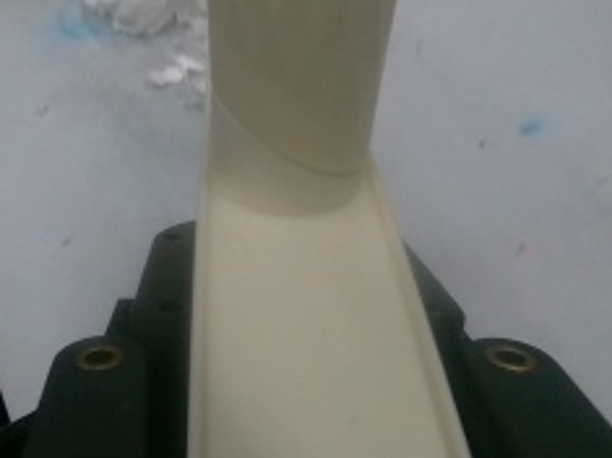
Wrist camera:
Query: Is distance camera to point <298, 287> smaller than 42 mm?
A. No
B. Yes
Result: A
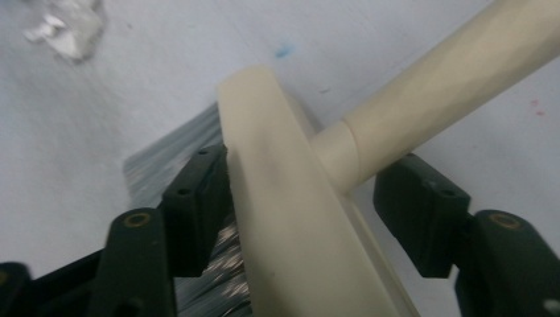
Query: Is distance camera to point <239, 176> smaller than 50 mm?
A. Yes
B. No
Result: B
